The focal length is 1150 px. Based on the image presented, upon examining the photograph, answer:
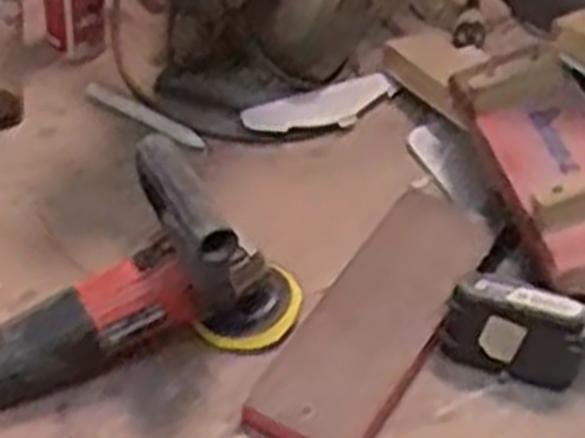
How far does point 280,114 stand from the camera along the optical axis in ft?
3.79

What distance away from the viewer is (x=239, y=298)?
3.017 feet

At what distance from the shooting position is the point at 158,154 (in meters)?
0.86

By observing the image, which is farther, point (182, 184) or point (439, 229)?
point (439, 229)

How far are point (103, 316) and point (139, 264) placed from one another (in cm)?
4.9

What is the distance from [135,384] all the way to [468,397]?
262mm

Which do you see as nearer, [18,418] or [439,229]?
[18,418]

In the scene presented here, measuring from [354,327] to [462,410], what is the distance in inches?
4.13

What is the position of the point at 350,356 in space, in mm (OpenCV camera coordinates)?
(45, 108, 899)

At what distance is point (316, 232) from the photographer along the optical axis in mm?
1077

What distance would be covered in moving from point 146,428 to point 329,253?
273 mm

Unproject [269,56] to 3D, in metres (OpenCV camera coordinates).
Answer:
(-0.023, -0.161, 1.158)

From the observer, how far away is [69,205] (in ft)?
3.45

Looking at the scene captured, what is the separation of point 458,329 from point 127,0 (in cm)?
54.6

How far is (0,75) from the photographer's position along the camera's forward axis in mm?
1173

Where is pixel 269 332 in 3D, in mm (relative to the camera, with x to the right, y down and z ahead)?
(-19, 93, 944)

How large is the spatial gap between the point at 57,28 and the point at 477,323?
569 mm

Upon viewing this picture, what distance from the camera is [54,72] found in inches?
47.97

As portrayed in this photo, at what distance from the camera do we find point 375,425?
2.876ft

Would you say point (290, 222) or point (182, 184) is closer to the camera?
point (182, 184)

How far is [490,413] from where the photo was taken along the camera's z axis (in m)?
0.90
